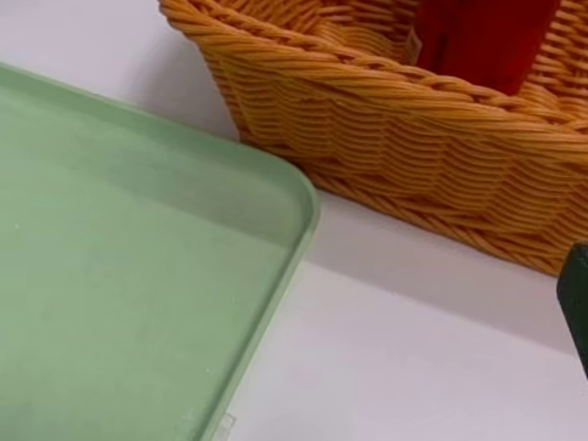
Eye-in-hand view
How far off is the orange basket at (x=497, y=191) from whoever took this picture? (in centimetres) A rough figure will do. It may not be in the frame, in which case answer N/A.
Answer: 32
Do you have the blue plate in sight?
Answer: No.
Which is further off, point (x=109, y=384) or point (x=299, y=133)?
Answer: point (x=299, y=133)
